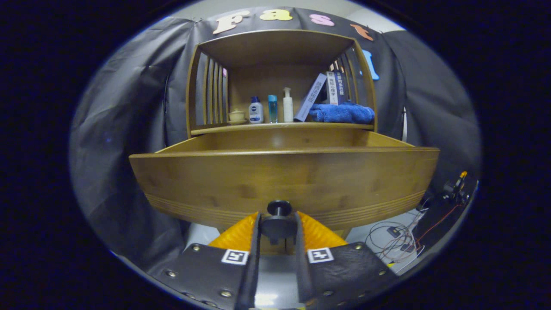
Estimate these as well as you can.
Query: Tell me how far into the scene the drawer at <284, 181> sits, measured from the camera. In inches, please. Round it. Format: JSON
Result: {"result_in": 6}
Query: Please tell me the depth of pixel <340, 103> as seen from the camera. In inches, please. Round it. Format: JSON
Result: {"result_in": 19}
Query: Find out if pixel <172, 223> is farther than 40 inches from the camera
Format: JSON
Result: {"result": false}
